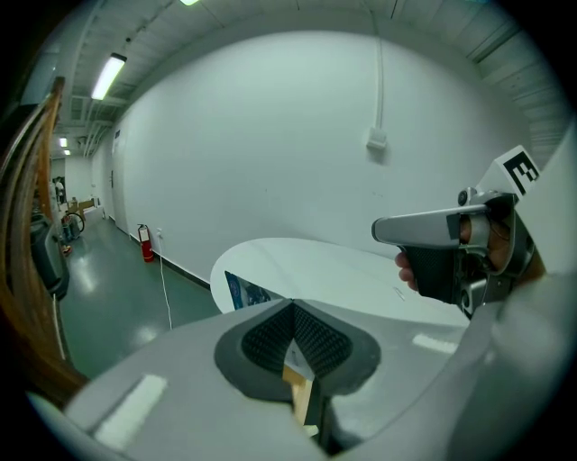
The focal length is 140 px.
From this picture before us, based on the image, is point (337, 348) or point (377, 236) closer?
point (337, 348)

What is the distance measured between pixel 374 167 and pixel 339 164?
0.173 metres

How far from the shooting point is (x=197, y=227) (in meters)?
0.923

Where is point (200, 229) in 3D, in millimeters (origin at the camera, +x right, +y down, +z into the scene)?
(-676, -19, 922)

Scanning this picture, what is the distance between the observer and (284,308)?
9.5 centimetres

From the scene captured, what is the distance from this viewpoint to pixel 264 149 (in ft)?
2.149

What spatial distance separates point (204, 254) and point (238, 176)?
0.694 meters

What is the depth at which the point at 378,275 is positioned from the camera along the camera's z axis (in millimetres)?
467

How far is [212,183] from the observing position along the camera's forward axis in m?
0.788

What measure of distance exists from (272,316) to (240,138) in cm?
87.4

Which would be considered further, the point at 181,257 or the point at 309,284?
the point at 181,257

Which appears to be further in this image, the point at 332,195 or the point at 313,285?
the point at 332,195

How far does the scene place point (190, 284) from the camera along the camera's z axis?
110.7 cm

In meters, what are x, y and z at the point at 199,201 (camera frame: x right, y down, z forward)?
(-0.641, -0.216, 0.852)

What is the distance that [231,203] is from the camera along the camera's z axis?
0.797 m

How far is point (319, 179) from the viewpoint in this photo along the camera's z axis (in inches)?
25.23

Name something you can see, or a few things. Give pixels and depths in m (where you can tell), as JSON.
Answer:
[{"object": "white wall", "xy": [270, 136], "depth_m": 0.628}, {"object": "red fire extinguisher", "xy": [146, 242]}]

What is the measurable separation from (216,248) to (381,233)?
104.1 cm
